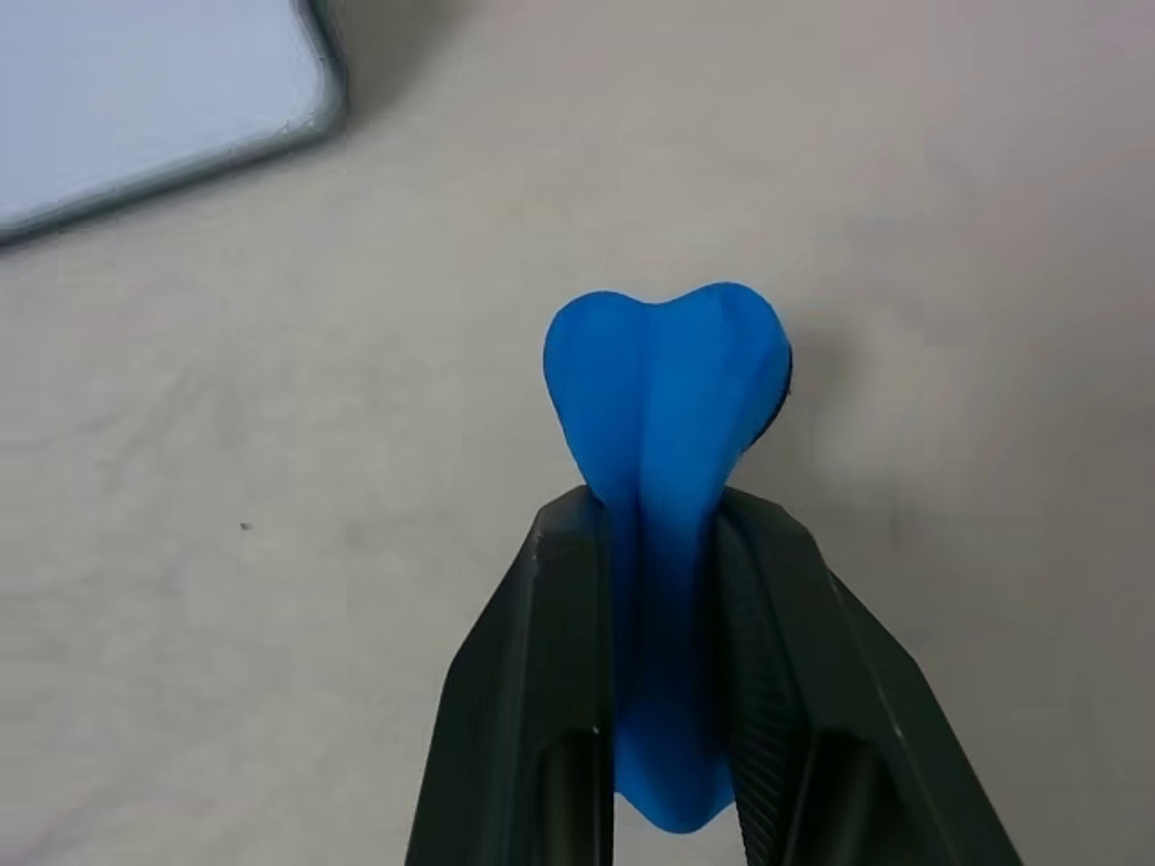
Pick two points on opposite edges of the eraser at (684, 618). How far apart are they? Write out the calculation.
Physical size ≈ 6.5 cm
Opposite edges: (663, 301), (698, 827)
Size in the image = √((698 - 663)² + (827 - 301)²) = 527 px
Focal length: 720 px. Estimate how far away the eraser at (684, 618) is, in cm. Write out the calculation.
Depth = focal length · physical size / size in the image = 720 · 6.5 / 527 = 8.9 cm
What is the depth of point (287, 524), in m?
0.128
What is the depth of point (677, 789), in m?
0.082
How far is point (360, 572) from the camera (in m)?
0.125
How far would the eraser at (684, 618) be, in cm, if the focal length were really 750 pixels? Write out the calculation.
Depth = focal length · physical size / size in the image = 750 · 6.5 / 527 = 9.3 cm
